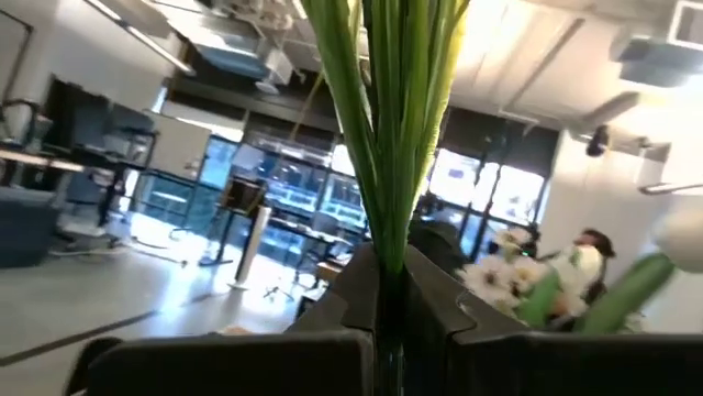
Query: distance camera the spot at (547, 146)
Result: 4.681 m
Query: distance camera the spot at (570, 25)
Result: 2.909 m
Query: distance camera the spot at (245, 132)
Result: 4.818 m
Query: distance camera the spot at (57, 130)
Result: 3.191 m
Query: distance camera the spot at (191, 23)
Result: 4.119 m
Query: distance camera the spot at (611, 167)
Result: 4.303 m
